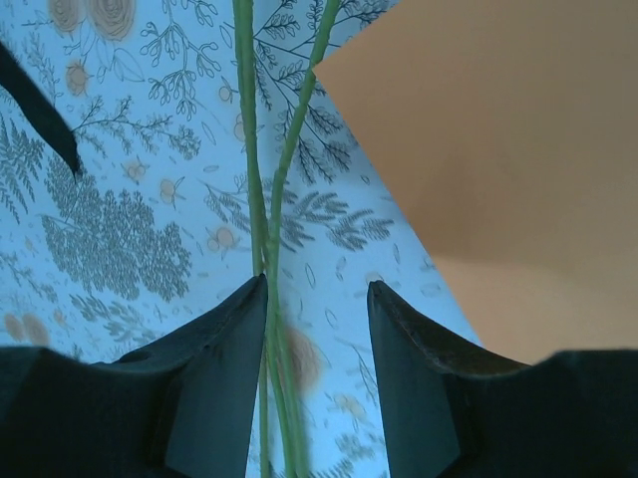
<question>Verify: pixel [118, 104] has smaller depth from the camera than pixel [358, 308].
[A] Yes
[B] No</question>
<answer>B</answer>
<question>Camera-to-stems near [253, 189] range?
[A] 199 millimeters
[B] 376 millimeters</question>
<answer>A</answer>
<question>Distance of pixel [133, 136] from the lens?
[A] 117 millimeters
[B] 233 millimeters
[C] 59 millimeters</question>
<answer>B</answer>
